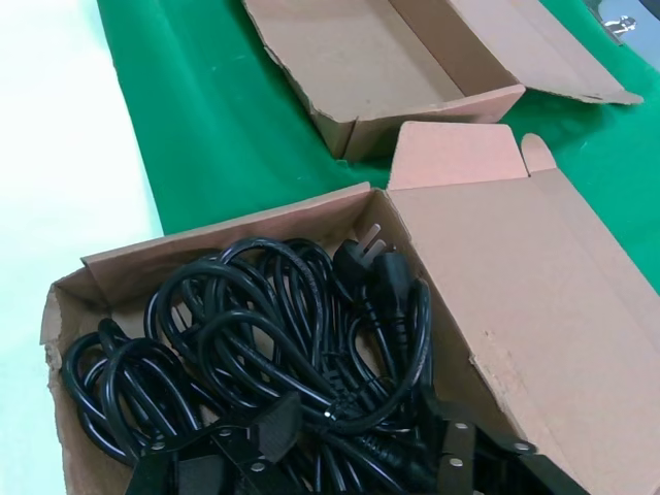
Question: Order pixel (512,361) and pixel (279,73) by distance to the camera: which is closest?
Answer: pixel (512,361)

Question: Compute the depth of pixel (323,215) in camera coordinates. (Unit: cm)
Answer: 27.2

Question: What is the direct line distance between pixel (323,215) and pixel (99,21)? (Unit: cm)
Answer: 28.6

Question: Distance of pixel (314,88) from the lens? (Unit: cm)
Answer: 37.0

